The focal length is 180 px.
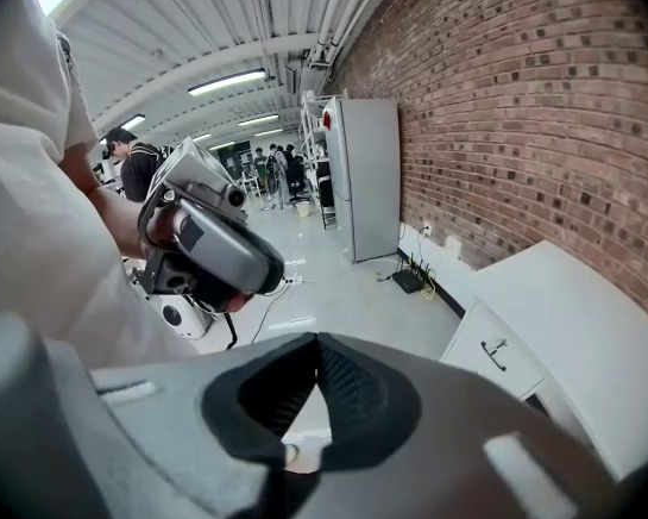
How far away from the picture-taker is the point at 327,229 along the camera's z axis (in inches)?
106.83

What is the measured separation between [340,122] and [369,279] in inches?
54.28

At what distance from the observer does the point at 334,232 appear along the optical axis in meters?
2.597

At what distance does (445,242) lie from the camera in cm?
124.1

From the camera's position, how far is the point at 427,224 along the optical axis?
140.9cm

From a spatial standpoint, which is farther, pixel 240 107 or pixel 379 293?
pixel 240 107

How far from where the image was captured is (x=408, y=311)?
129.5 centimetres

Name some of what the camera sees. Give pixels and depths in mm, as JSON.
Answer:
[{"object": "tall grey cabinet", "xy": [364, 179], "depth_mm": 1456}]

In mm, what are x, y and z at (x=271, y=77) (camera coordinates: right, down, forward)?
(-847, -2967, 2042)

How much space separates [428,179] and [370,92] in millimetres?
1322

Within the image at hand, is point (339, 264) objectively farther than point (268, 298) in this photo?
Yes

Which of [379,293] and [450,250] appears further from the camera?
[379,293]

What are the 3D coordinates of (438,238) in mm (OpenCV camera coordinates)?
(928, -156, 1319)

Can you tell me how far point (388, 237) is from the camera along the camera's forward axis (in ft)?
6.030

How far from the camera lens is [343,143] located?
1.267m

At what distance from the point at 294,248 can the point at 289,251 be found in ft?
0.322

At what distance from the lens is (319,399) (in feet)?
2.846

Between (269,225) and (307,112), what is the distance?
6.433ft
